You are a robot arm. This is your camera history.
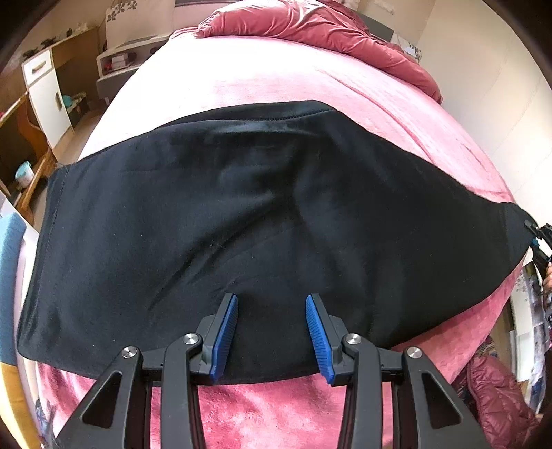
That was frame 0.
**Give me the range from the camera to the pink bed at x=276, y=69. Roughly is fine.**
Its depth is about 346 millimeters.

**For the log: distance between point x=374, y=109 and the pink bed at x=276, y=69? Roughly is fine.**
Straight line: 222 millimeters.

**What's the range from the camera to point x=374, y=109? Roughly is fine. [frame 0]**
It's roughly 325 millimeters from the lens.

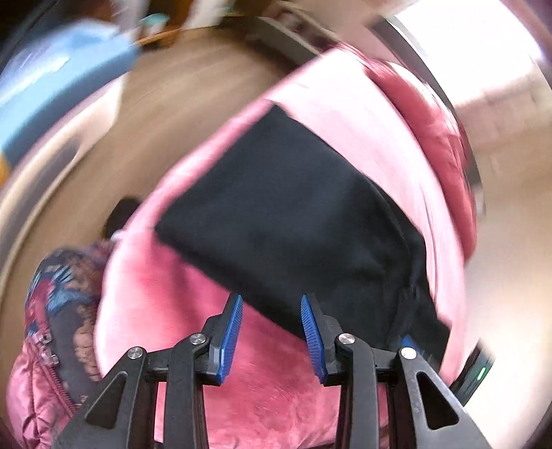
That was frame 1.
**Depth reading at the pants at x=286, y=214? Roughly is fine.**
Close to 198 millimeters.

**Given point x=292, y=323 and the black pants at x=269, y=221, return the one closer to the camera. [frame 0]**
Point x=292, y=323 is closer to the camera.

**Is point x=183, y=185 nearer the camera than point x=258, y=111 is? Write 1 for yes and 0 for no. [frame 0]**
1

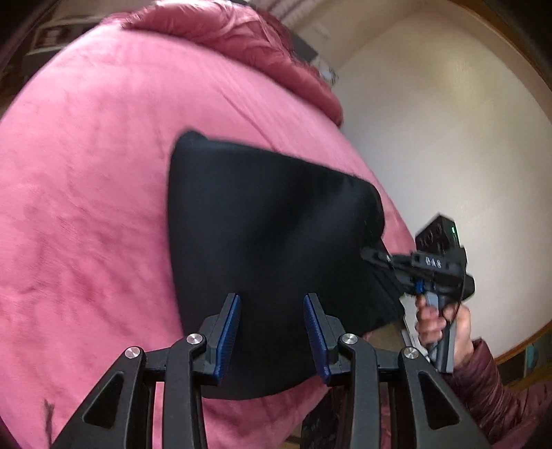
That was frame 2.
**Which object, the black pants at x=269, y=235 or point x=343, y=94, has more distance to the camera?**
The more distant is point x=343, y=94.

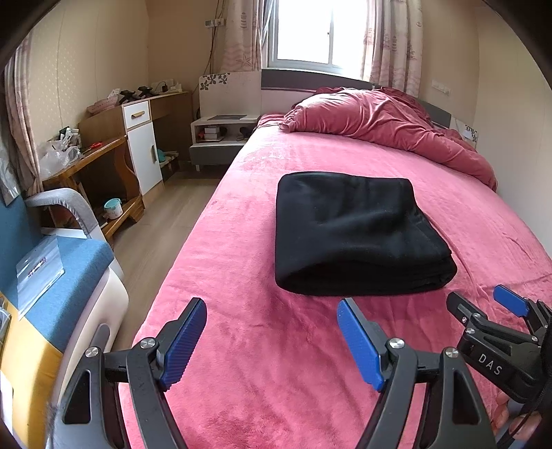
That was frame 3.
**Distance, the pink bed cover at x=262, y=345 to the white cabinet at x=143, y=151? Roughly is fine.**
1430 millimeters

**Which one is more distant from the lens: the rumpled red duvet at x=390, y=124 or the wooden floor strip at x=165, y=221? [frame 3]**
The wooden floor strip is more distant.

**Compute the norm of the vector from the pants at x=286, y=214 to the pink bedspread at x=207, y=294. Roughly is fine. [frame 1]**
Around 101 millimeters.

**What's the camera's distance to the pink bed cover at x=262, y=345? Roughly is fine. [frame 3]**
217 millimeters from the camera.

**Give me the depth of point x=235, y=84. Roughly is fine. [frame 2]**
Somewhere near 502 millimeters.

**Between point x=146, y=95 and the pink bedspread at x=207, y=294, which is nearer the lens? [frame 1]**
The pink bedspread at x=207, y=294 is closest.

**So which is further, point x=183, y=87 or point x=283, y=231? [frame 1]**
It would be point x=183, y=87.

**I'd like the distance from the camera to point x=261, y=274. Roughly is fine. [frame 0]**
134 millimeters.

